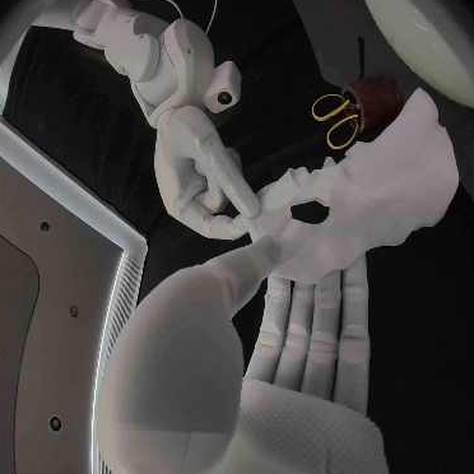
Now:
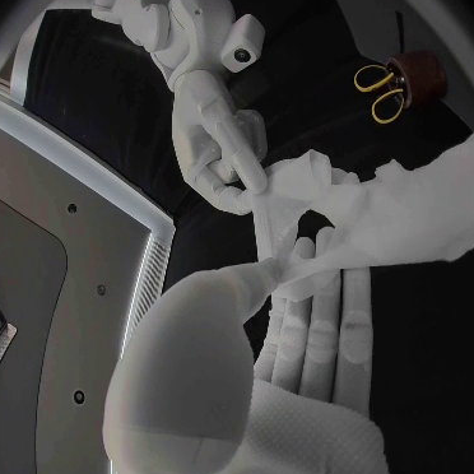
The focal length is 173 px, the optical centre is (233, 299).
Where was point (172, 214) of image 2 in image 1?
[145, 233]
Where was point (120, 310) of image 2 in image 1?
[93, 332]
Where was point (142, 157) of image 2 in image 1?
[115, 175]
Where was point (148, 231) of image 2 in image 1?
[120, 250]
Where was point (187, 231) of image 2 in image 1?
[160, 249]
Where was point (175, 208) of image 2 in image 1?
[147, 226]
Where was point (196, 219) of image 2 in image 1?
[168, 239]
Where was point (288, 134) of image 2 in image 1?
[257, 155]
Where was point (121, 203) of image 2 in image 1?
[94, 222]
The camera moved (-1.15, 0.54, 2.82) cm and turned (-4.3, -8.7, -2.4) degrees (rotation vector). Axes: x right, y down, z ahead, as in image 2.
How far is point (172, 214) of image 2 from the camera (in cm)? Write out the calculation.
Match in image 1: (145, 233)
Lens distortion: too large to triangulate
Depth ≈ 153.6 cm
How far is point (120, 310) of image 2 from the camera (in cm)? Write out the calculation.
Match in image 1: (93, 332)
Lens distortion: too large to triangulate
Depth ≈ 101.6 cm
